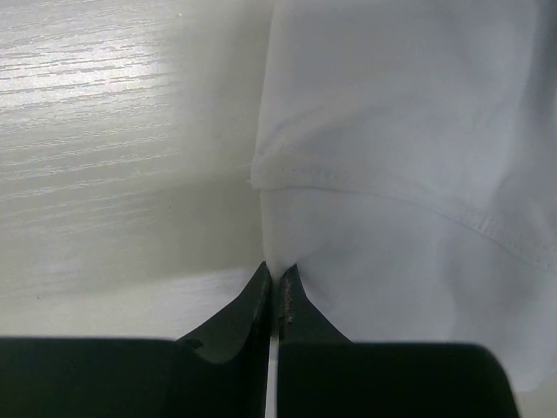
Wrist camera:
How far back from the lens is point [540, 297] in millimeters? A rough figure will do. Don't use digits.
One hundred ninety-seven millimetres.
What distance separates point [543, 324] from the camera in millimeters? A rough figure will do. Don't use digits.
Two hundred five millimetres.
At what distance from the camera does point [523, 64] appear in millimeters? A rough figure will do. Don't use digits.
One hundred fifty-two millimetres.
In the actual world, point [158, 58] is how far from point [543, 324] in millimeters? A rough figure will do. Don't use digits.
Two hundred twenty-eight millimetres.
